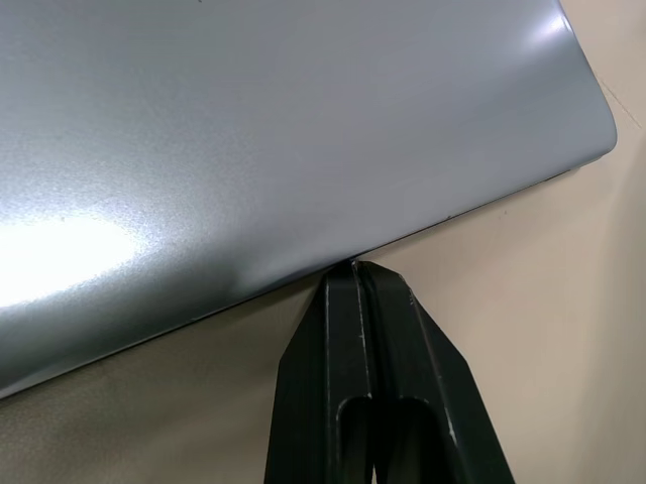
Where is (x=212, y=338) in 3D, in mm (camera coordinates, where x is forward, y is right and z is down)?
(83, -23, 21)

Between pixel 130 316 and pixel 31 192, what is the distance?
0.027m

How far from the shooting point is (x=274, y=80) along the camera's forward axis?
3.20 inches

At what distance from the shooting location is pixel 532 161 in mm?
106

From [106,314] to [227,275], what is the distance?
0.022 m

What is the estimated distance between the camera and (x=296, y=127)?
0.269ft

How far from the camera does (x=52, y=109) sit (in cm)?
6.9

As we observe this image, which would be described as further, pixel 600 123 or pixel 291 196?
pixel 600 123

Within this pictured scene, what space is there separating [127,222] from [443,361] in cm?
6.0

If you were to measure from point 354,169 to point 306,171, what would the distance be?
0.036 ft

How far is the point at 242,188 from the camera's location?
0.254 ft

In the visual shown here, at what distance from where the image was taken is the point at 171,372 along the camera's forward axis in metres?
0.082

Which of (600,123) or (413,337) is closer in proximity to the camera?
(413,337)

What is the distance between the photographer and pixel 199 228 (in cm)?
7.4

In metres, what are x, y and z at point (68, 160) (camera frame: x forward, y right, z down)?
(0.069, -0.045, -0.014)

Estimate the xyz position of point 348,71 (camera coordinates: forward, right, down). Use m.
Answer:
(0.087, 0.006, -0.037)

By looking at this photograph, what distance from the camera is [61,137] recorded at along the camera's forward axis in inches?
2.72

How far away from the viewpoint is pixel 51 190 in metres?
0.068

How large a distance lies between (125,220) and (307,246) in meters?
0.034

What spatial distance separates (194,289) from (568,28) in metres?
0.129

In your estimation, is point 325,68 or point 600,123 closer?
point 325,68
